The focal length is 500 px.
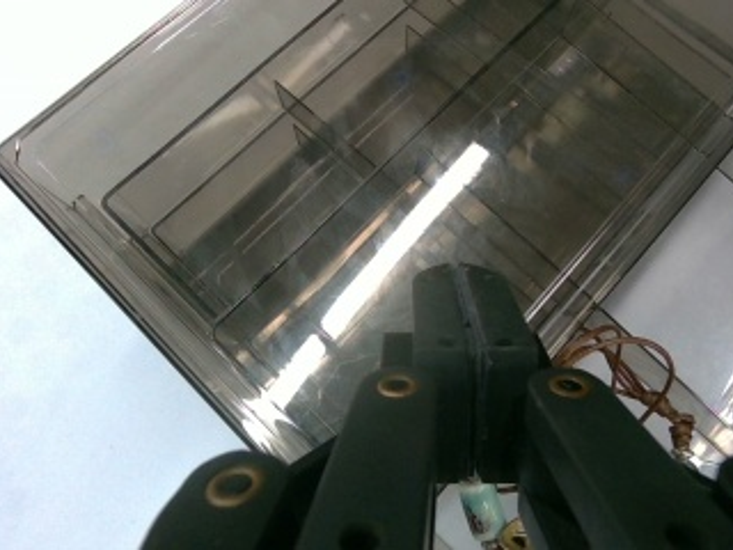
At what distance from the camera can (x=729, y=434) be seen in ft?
0.65

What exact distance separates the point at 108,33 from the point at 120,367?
0.556ft

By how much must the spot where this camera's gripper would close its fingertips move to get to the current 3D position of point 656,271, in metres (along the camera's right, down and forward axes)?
(0.113, -0.008, 0.105)

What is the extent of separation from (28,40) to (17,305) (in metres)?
0.14

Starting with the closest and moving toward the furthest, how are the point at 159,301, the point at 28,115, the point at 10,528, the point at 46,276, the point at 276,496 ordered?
the point at 276,496, the point at 159,301, the point at 10,528, the point at 46,276, the point at 28,115

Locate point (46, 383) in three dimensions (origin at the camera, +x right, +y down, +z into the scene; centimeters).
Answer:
(-13.3, 4.6, 21.8)

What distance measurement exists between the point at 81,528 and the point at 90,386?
5.5 cm

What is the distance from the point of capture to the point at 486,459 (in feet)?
0.27

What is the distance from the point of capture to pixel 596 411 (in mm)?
65

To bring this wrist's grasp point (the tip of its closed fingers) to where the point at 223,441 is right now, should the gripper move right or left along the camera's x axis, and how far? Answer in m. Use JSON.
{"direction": "left", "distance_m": 0.078}

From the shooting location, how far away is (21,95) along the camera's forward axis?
253 millimetres

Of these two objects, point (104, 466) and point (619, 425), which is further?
point (104, 466)

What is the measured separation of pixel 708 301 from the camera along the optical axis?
0.694ft

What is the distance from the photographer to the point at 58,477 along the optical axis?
0.21 meters

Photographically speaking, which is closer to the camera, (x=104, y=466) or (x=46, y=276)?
(x=104, y=466)

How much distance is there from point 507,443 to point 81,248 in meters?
0.11

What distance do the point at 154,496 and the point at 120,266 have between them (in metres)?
0.12

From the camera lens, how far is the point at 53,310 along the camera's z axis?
0.741ft

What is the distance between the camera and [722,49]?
20.0 cm

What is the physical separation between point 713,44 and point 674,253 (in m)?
0.09

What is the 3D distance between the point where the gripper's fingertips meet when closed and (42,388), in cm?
19.2

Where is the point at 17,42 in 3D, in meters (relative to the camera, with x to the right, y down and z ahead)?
(-0.174, -0.116, 0.261)

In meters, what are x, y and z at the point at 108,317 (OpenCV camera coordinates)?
(-0.111, 0.018, 0.224)

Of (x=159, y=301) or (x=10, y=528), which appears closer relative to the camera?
(x=159, y=301)

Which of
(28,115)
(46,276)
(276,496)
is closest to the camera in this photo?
(276,496)

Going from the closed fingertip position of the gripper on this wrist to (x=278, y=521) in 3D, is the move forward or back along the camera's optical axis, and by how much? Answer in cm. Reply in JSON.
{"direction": "back", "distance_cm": 5.5}

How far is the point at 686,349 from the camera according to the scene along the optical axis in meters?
0.21
